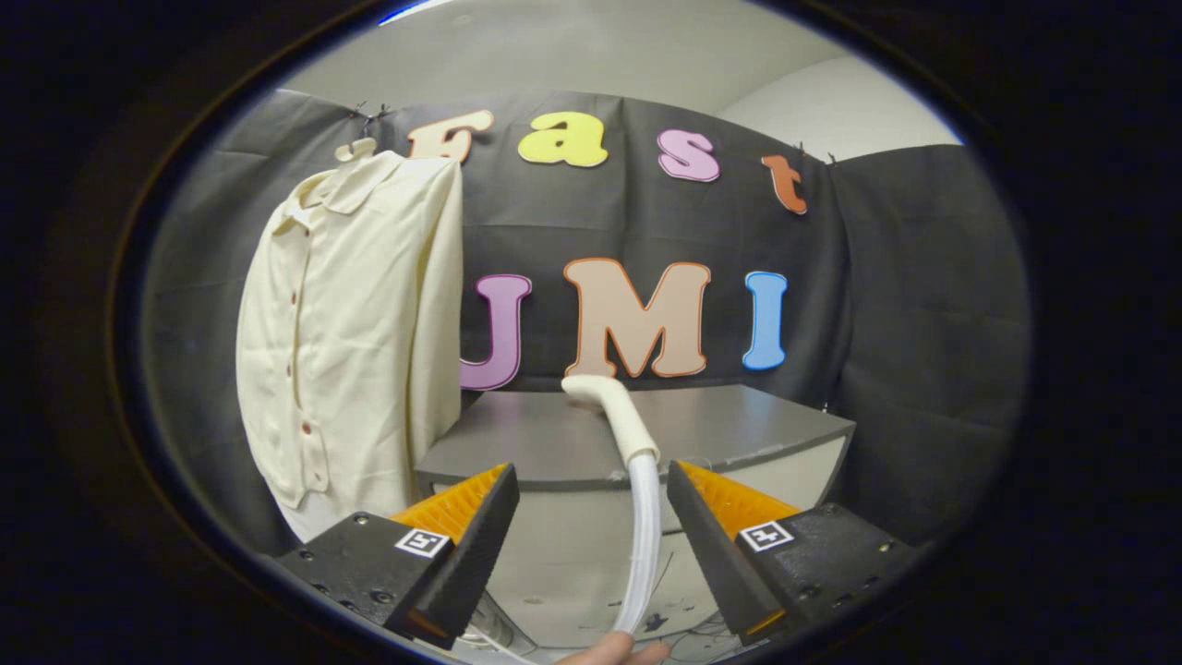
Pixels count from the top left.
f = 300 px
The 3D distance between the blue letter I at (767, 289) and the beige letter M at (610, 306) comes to 0.460 metres.
